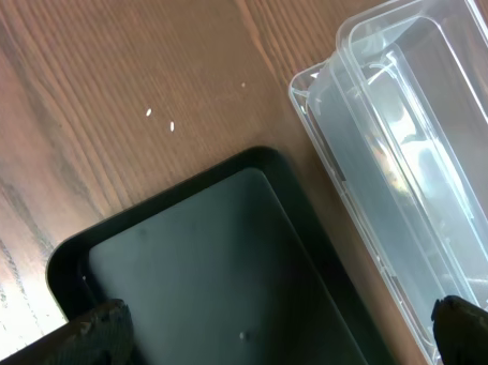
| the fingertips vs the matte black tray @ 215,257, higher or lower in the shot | lower |
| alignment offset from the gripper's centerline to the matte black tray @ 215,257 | left 5.4 centimetres and down 10.5 centimetres |
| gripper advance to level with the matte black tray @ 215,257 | 16.8 centimetres |
